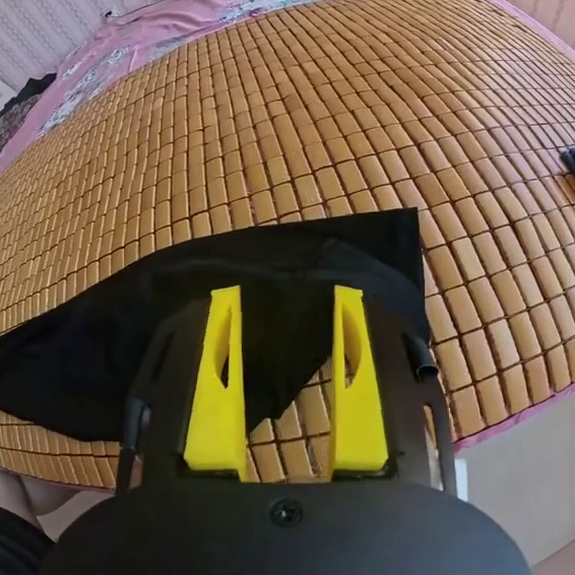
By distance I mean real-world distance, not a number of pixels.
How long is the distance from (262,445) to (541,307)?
27.7 cm

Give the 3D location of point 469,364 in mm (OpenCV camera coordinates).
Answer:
(149, 62, 200)

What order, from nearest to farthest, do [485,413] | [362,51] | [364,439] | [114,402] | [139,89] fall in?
[364,439]
[485,413]
[114,402]
[362,51]
[139,89]

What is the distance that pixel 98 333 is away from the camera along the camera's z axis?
0.911ft

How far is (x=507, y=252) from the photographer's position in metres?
0.217

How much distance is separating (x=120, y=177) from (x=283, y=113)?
0.269 metres

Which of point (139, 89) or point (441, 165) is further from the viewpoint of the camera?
point (139, 89)

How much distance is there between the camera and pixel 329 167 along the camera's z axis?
0.947 ft

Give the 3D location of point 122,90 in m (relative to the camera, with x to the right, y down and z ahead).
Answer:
(-0.380, -0.452, 0.499)

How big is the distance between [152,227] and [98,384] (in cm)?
19.3

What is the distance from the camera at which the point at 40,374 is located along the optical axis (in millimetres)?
280

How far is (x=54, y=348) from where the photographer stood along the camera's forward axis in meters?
0.287

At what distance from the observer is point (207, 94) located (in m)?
0.396

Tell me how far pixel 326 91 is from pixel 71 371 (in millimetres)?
483

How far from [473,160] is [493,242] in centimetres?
10.1

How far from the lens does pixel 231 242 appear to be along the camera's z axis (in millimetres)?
274

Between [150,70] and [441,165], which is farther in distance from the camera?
[150,70]

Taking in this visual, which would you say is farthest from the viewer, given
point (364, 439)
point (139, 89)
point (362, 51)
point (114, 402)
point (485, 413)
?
point (139, 89)

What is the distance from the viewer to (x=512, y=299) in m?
0.205

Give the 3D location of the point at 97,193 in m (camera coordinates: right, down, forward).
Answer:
(-0.309, -0.152, 0.388)

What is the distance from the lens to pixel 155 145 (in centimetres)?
37.9

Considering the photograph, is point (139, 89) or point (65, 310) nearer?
point (65, 310)

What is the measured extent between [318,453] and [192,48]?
769mm
